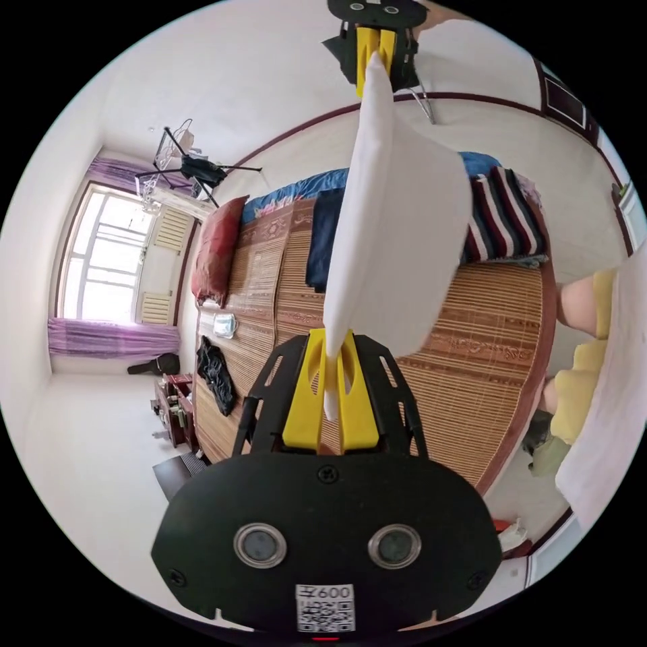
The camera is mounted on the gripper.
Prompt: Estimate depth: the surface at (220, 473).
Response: It's about 4 cm away.

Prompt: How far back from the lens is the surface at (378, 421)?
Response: Roughly 7 cm from the viewpoint.

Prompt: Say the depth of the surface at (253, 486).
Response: 4 cm or so.

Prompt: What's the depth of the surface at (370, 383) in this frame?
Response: Depth: 9 cm.

